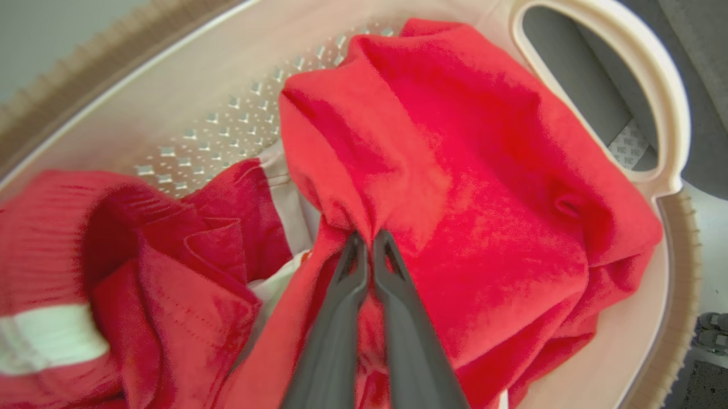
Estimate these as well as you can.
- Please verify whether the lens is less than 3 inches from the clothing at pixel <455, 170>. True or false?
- false
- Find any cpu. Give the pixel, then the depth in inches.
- I don't see the cpu anywhere in the frame.
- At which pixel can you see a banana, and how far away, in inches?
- I can't spot any banana.
